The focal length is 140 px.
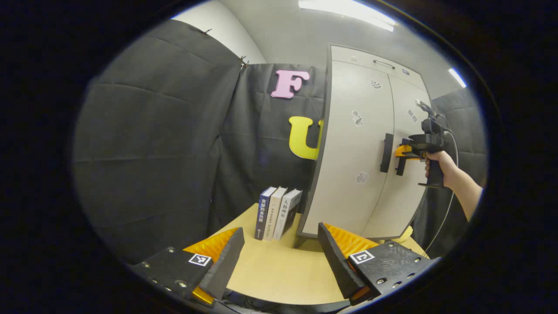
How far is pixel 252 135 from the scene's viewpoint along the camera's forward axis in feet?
3.23

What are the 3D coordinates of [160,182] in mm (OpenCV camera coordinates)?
(-609, 140, 522)

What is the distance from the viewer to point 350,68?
1.296 ft

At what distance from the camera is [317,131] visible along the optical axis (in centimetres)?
93.1

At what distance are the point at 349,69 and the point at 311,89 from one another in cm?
58.9

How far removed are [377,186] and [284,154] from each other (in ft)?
2.19

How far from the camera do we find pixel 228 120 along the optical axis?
96.7 cm

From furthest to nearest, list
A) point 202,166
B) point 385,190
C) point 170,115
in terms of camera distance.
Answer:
1. point 202,166
2. point 170,115
3. point 385,190

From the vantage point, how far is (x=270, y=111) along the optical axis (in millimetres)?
989

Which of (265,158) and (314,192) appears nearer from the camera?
(314,192)

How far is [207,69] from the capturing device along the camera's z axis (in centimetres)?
67.8

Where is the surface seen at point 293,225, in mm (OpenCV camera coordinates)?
(88, 447, 725)

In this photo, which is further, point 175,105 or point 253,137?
point 253,137

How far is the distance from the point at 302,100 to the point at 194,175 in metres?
0.95

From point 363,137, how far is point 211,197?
1.01 meters

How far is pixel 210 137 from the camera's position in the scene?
0.85 m

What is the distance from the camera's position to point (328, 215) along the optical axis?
1.536 ft
